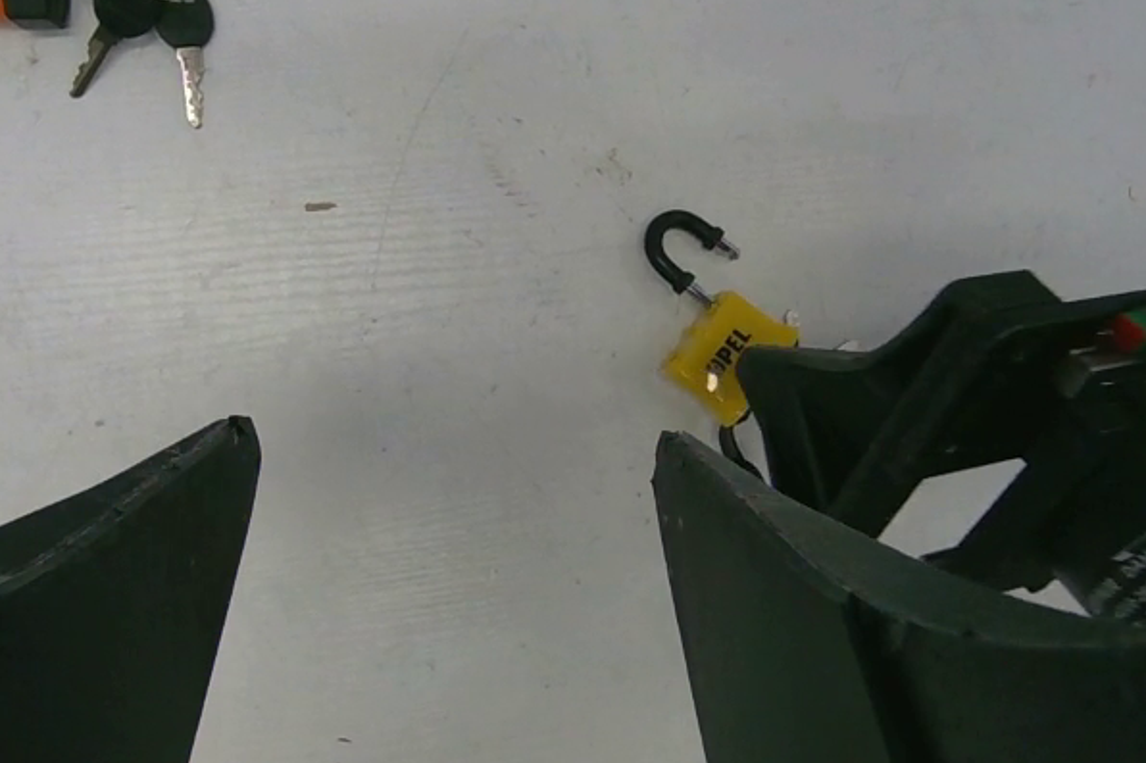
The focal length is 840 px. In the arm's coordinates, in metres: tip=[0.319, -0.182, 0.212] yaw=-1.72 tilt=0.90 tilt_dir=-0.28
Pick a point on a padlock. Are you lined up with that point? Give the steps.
Padlock: pixel (731, 327)
Where the gripper would land, going straight down: (395, 388)
Offset right in the picture ~ 0.136 m
Offset up in the picture ~ 0.026 m
Picture right, in the arm's axes = (cos(yaw), sin(yaw)) = (cos(-1.72), sin(-1.72)) = (-0.149, -0.989)
Picture up, in the arm's axes = (-sin(yaw), cos(yaw)) = (0.989, -0.149)
Move = offset right * picture right + offset up * picture up = 0.136 * (-0.149, -0.989) + 0.026 * (0.989, -0.149) = (0.005, -0.138) m
Target = tip + move = (0.319, -0.182) + (0.005, -0.138) = (0.324, -0.320) m
Length of the move = sqrt(0.005**2 + (-0.138)**2) = 0.138 m
Lined up (within 0.02 m)? 0.138 >= 0.02, so no
